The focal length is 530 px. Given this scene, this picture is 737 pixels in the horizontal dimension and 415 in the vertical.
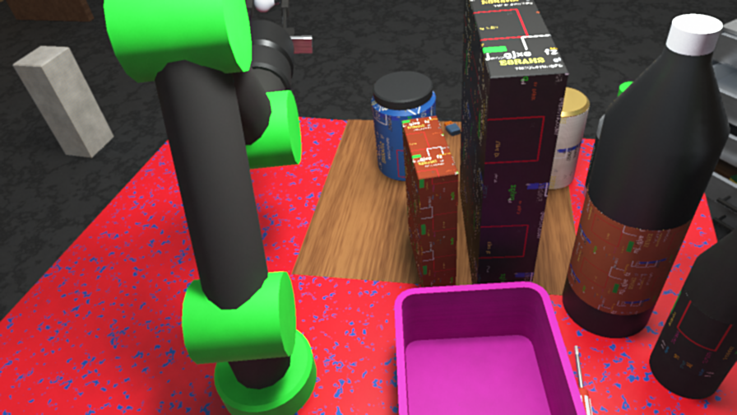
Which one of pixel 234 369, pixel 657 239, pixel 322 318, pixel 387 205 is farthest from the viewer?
pixel 387 205

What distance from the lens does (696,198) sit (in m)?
0.419

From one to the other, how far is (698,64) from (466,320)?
0.982 feet

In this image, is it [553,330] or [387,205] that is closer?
[553,330]

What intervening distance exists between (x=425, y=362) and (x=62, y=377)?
388 mm

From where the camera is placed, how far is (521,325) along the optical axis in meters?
0.538

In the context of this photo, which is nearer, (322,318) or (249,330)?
(249,330)

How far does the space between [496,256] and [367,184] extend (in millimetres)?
279

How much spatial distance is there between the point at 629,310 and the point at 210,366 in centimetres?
42.6

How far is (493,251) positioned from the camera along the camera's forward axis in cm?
51.7

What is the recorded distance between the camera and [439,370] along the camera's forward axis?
528mm

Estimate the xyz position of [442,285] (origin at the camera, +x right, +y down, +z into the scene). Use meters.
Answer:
(0.082, 0.087, 0.592)

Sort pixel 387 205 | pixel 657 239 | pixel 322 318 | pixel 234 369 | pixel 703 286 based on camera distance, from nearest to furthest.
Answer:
pixel 703 286 → pixel 657 239 → pixel 234 369 → pixel 322 318 → pixel 387 205

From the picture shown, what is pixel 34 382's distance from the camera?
56.7cm

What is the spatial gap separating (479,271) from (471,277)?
71 mm

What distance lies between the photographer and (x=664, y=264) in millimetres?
468

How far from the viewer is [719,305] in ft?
1.331

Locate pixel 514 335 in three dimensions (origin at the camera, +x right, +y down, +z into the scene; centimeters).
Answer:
(15.1, 13.3, 55.0)

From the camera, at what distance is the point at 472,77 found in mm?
508

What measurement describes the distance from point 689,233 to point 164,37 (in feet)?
1.990

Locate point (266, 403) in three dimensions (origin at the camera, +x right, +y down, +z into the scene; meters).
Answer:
(-0.094, 0.180, 0.486)

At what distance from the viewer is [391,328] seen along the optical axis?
574mm
